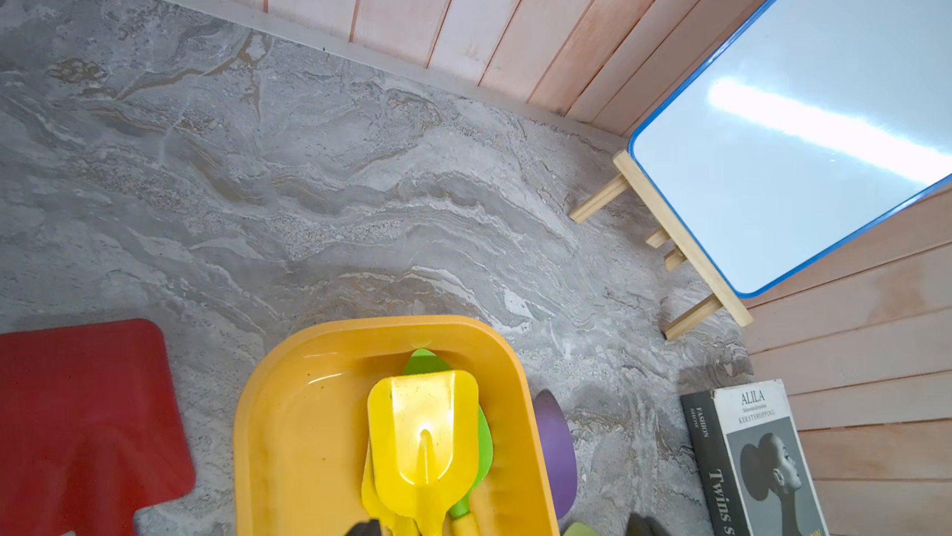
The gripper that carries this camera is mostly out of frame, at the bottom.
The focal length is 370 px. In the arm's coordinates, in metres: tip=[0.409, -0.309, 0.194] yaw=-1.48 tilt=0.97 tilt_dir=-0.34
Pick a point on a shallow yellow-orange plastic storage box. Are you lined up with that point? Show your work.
Shallow yellow-orange plastic storage box: at (284, 443)
Going straight down, the gripper lands at: (364, 501)
Error right in the picture ≈ -0.048 m
Error up in the picture ≈ 0.031 m
Picture right, in the arm's axes = (cos(yaw), sin(yaw)) = (cos(-1.48), sin(-1.48)) = (0.091, -0.996)
Picture up, in the arm's axes = (-sin(yaw), cos(yaw)) = (0.996, 0.091)
Move = error right · picture right + error up · picture up = -0.048 · (0.091, -0.996) + 0.031 · (0.996, 0.091) = (0.027, 0.051) m
Target = tip + move = (0.409, -0.309) + (0.027, 0.051) = (0.436, -0.258) m
Length of the move = √(0.027² + 0.051²) = 0.058 m
Lined up (within 0.02 m)? 0.058 ≥ 0.02, so no
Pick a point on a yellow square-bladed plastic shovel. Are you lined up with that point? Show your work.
Yellow square-bladed plastic shovel: at (423, 431)
Going straight down, the gripper lands at: (364, 501)
Error right in the picture ≈ 0.028 m
Error up in the picture ≈ 0.039 m
Picture right, in the arm's axes = (cos(yaw), sin(yaw)) = (cos(-1.48), sin(-1.48)) = (0.091, -0.996)
Picture up, in the arm's axes = (-sin(yaw), cos(yaw)) = (0.996, 0.091)
Move = error right · picture right + error up · picture up = 0.028 · (0.091, -0.996) + 0.039 · (0.996, 0.091) = (0.041, -0.024) m
Target = tip + move = (0.409, -0.309) + (0.041, -0.024) = (0.450, -0.333) m
Length of the move = √(0.041² + (-0.024)²) = 0.048 m
Lined up (within 0.02 m)? 0.048 ≥ 0.02, so no
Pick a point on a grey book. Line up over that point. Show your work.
Grey book: at (750, 501)
Going straight down, the gripper lands at: (364, 501)
Error right in the picture ≈ 0.393 m
Error up in the picture ≈ -0.009 m
Picture right, in the arm's axes = (cos(yaw), sin(yaw)) = (cos(-1.48), sin(-1.48)) = (0.091, -0.996)
Picture up, in the arm's axes = (-sin(yaw), cos(yaw)) = (0.996, 0.091)
Move = error right · picture right + error up · picture up = 0.393 · (0.091, -0.996) + (-0.009) · (0.996, 0.091) = (0.027, -0.392) m
Target = tip + move = (0.409, -0.309) + (0.027, -0.392) = (0.436, -0.701) m
Length of the move = √(0.027² + (-0.392)²) = 0.393 m
Already lined up (within 0.02 m)? 0.393 ≥ 0.02, so no
